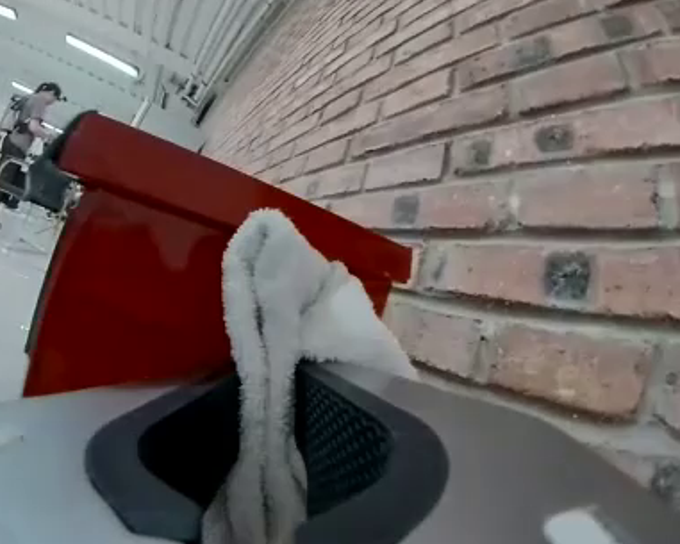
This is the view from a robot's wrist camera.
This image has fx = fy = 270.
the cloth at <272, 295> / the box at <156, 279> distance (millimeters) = 47
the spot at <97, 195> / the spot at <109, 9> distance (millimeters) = 4356
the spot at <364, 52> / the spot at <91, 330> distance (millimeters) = 634
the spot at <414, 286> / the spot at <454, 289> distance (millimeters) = 40
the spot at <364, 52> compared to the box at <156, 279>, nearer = box at <156, 279>
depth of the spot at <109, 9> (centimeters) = 155.6
